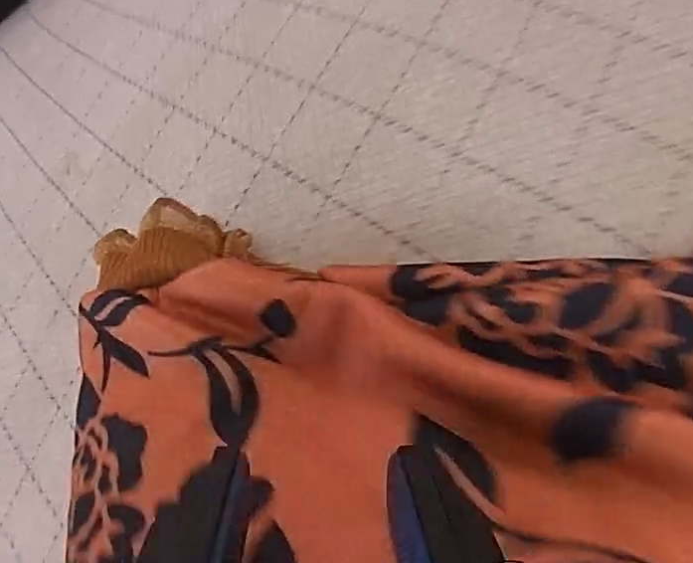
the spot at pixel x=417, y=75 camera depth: 19 centimetres
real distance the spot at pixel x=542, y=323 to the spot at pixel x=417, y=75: 10 centimetres
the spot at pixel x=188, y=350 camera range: 16 centimetres
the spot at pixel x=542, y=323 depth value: 13 centimetres
